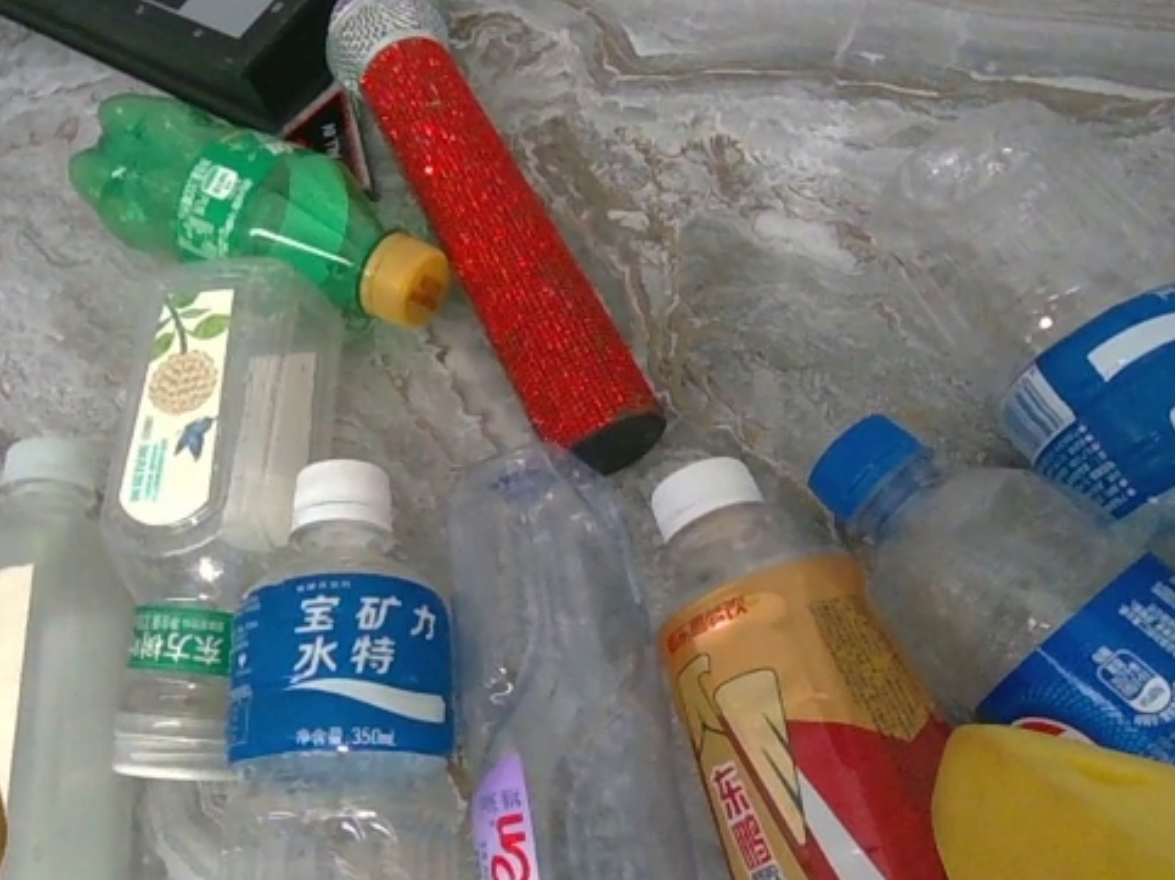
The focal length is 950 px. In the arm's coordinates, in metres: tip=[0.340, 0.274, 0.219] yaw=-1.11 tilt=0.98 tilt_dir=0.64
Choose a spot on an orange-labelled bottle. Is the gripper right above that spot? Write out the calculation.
Orange-labelled bottle: at (774, 737)
Where the gripper would land: (633, 877)
Offset right in the image ~ 0.035 m
Offset up in the image ~ 0.028 m
Image right, in the arm's axes = (cos(yaw), sin(yaw)) = (cos(-1.11), sin(-1.11)) = (0.445, -0.896)
Image up, in the arm's axes = (-sin(yaw), cos(yaw)) = (0.896, 0.445)
Move = offset right * image right + offset up * image up = 0.035 * (0.445, -0.896) + 0.028 * (0.896, 0.445) = (0.041, -0.019) m
New position = tip + move = (0.340, 0.274) + (0.041, -0.019) = (0.381, 0.255) m
Length of the move = sqrt(0.041**2 + (-0.019)**2) = 0.045 m
Lined up (within 0.02 m)? 0.045 >= 0.02, so no
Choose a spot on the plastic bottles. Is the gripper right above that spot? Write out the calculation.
Plastic bottles: at (336, 664)
Where the gripper would land: (633, 877)
Offset right in the image ~ -0.069 m
Offset up in the image ~ 0.051 m
Image right, in the arm's axes = (cos(yaw), sin(yaw)) = (cos(-1.11), sin(-1.11)) = (0.445, -0.896)
Image up, in the arm's axes = (-sin(yaw), cos(yaw)) = (0.896, 0.445)
Move = offset right * image right + offset up * image up = -0.069 * (0.445, -0.896) + 0.051 * (0.896, 0.445) = (0.015, 0.085) m
New position = tip + move = (0.340, 0.274) + (0.015, 0.085) = (0.355, 0.359) m
Length of the move = sqrt(0.015**2 + 0.085**2) = 0.086 m
Lined up (within 0.02 m)? 0.086 >= 0.02, so no
